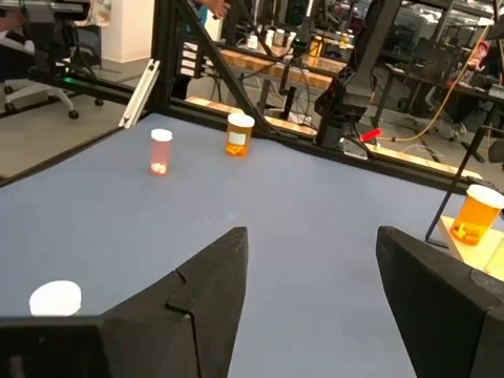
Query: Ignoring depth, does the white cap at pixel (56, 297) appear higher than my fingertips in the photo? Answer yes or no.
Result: No.
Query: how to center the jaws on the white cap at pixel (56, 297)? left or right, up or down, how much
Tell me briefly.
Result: 15.4 cm left and 8.2 cm down, roughly.
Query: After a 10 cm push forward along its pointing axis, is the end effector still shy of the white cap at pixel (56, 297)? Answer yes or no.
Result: no
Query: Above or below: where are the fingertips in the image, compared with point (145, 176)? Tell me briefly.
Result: The fingertips appear below point (145, 176) in the image.
